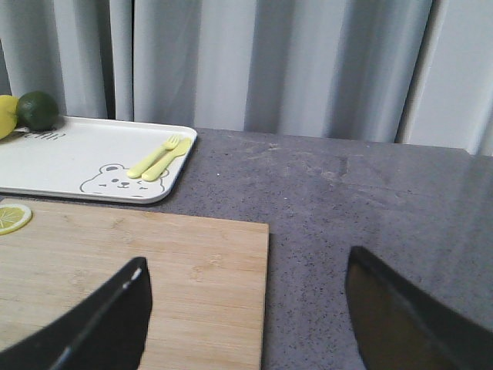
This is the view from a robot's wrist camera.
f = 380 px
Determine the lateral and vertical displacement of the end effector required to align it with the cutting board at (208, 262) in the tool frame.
1.6 in left, then 5.8 in down
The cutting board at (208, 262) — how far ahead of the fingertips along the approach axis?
roughly 9.2 in
